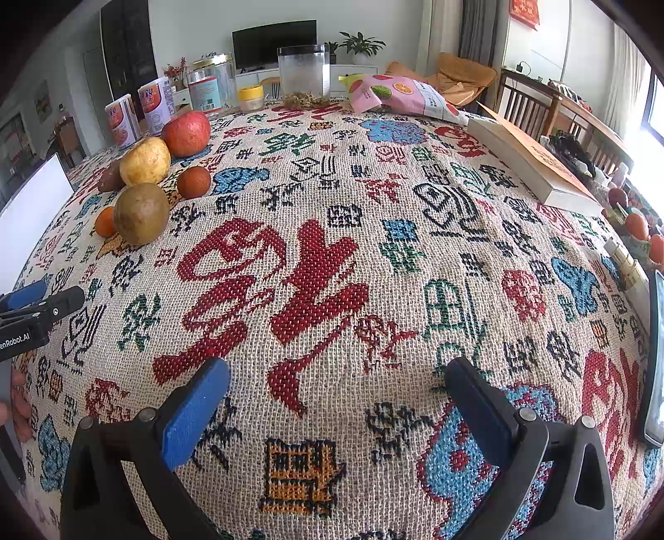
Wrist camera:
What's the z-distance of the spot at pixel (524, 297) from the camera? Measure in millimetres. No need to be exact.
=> 128 mm
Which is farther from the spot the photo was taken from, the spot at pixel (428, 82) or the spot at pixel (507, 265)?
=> the spot at pixel (428, 82)
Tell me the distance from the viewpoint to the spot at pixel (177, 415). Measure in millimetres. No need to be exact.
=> 63 mm
